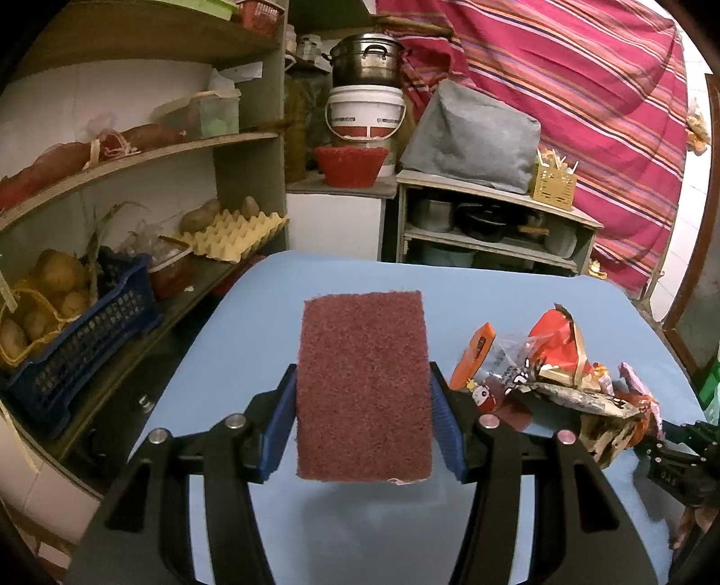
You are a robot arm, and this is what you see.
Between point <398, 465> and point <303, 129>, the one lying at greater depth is point <303, 129>.
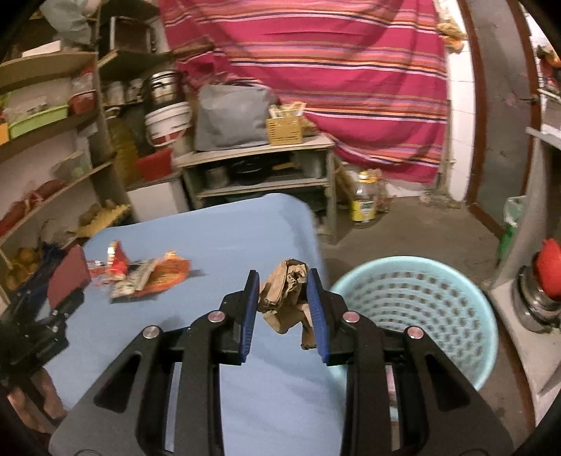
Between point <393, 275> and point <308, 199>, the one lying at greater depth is point <308, 199>.
